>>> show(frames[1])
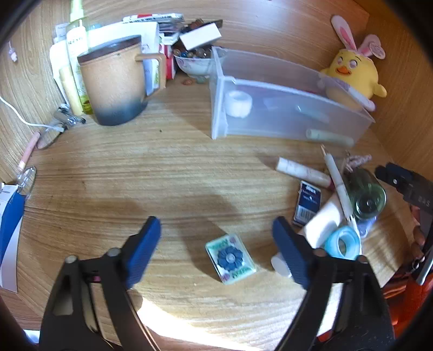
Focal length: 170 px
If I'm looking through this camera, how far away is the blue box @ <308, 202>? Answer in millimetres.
146 mm
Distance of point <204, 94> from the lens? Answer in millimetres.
260 mm
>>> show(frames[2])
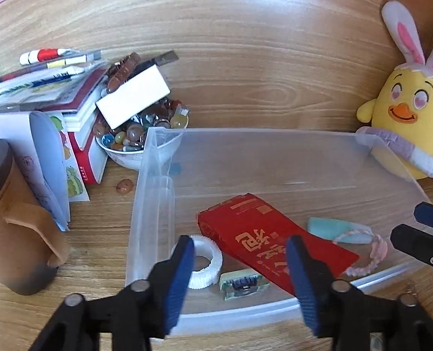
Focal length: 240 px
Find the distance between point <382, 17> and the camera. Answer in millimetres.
223 mm
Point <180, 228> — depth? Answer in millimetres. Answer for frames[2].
219 mm
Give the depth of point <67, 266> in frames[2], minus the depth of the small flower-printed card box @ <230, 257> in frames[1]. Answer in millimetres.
74 mm
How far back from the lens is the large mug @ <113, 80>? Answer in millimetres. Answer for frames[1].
142 mm
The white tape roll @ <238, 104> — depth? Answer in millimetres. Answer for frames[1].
158 mm
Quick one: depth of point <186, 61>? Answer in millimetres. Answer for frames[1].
249 mm
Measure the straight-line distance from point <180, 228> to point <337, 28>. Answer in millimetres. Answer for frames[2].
325 mm
